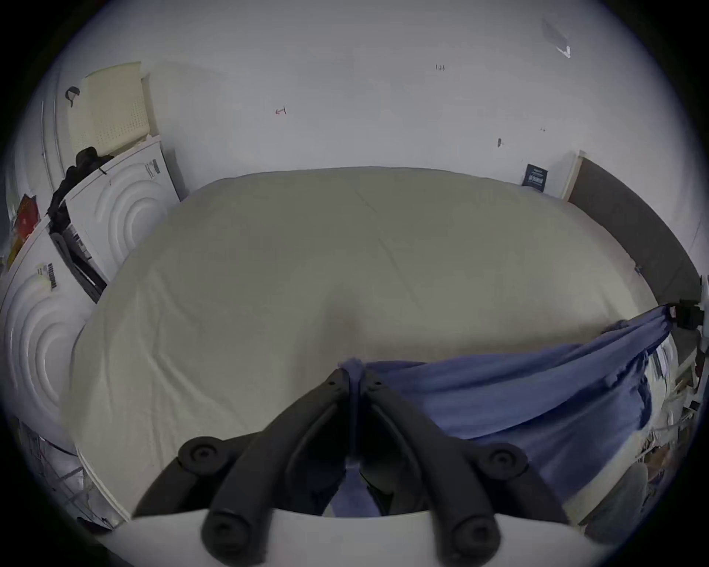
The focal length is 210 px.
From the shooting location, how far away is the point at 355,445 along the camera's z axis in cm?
8.3

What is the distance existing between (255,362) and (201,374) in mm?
85

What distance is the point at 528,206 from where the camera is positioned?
57.6 centimetres

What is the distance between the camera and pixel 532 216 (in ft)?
1.705

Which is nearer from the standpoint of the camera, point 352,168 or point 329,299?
point 329,299

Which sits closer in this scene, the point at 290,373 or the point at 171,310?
the point at 290,373

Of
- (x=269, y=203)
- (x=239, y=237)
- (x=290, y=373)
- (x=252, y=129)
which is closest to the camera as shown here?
(x=290, y=373)

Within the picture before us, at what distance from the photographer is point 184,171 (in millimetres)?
756

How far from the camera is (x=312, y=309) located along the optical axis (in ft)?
0.944

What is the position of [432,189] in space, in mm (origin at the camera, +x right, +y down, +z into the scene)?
(247, -300, 593)

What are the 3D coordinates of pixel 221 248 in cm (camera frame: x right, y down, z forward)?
(-29.4, -7.9, 39.7)

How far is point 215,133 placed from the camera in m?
0.651

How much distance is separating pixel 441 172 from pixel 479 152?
0.260 m

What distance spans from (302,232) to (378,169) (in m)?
0.521

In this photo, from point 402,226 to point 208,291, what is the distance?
403 mm

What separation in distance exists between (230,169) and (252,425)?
1062mm

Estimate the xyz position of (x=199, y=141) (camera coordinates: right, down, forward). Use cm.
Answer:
(-74.5, -68.7, 66.1)

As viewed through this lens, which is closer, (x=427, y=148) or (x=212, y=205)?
(x=212, y=205)

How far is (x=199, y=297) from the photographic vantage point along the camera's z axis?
303 millimetres

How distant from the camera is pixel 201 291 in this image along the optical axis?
31.3 centimetres

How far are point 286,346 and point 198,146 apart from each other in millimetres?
1096

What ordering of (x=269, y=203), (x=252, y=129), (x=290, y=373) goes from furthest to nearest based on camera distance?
(x=252, y=129), (x=269, y=203), (x=290, y=373)

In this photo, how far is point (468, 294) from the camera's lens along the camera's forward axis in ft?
0.984
